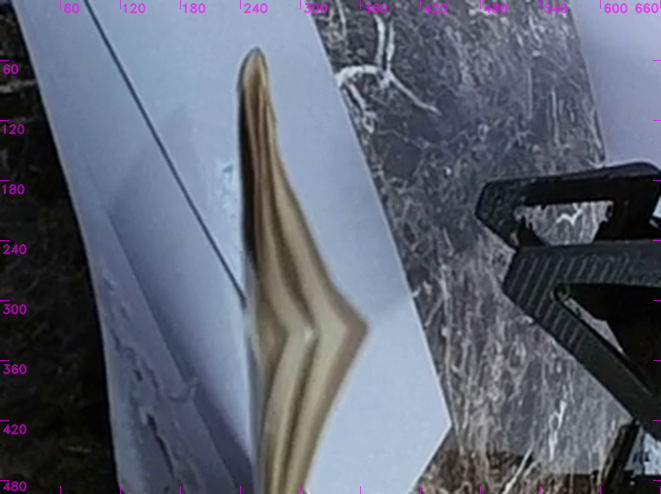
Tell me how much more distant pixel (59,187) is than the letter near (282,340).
around 49 mm
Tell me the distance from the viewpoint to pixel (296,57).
around 223 mm
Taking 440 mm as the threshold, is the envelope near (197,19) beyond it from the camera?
no
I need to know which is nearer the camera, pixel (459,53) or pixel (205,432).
pixel (205,432)
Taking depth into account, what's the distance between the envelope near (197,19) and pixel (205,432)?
around 113 mm
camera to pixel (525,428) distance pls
around 364 mm
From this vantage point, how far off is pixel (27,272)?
around 137 mm
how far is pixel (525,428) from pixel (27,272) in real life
around 300 mm
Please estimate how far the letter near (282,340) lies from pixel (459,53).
around 276 mm
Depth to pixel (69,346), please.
around 143 mm
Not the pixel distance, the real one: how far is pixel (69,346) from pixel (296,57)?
around 125 mm
